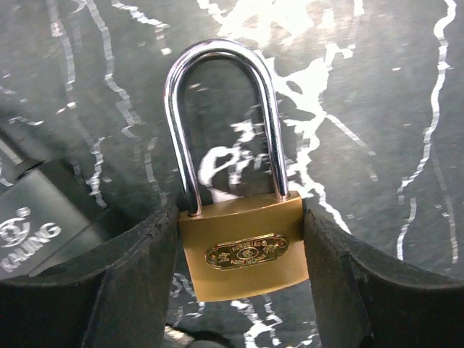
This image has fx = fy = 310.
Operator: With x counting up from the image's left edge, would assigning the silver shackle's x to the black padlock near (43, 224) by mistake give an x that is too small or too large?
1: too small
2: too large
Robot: 2
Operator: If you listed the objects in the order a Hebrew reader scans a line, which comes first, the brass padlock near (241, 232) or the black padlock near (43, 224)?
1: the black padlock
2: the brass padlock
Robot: 2
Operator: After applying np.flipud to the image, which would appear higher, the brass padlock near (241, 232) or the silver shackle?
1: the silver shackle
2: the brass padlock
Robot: 2
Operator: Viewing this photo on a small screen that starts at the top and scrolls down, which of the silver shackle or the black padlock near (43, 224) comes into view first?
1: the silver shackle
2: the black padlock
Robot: 1
